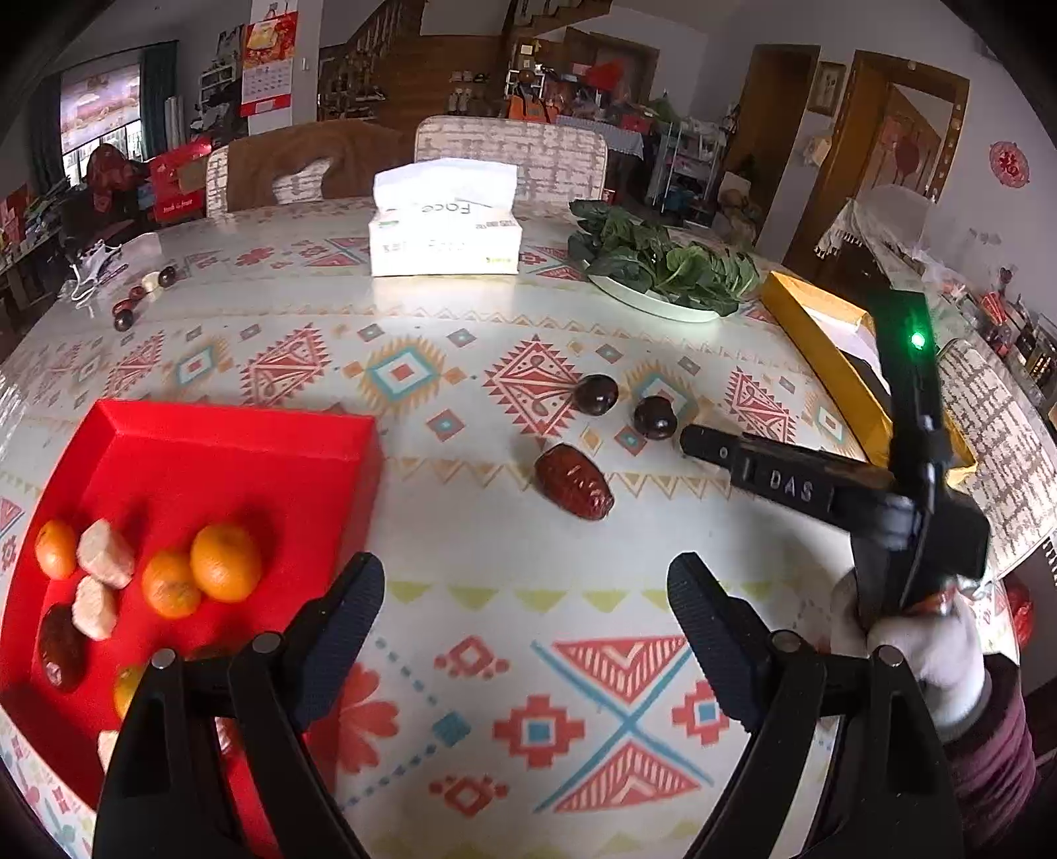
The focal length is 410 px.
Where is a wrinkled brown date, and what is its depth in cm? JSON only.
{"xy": [567, 475], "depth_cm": 19.9}
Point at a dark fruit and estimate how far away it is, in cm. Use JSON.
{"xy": [596, 392], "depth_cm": 24.5}
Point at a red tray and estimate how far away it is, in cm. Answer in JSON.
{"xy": [288, 508], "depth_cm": 18.3}
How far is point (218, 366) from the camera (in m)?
0.245
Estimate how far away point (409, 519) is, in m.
0.194
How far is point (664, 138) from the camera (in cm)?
281.8
